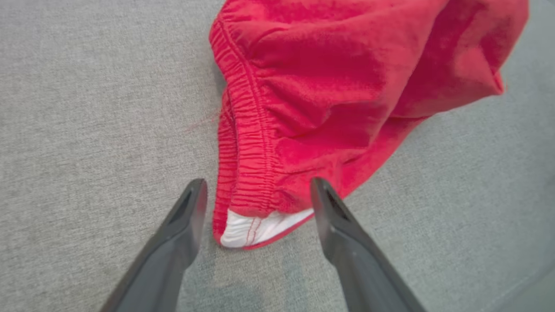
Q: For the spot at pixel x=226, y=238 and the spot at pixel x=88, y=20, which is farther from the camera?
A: spot at pixel x=88, y=20
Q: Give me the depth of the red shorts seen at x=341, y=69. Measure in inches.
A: 5.2
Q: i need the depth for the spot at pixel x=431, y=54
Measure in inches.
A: 5.4
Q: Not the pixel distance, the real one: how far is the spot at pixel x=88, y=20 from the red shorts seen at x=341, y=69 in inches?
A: 7.7
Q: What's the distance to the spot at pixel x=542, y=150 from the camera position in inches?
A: 10.0
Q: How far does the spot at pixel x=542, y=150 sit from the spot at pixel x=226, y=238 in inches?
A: 12.2
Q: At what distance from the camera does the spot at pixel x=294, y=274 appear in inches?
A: 6.0
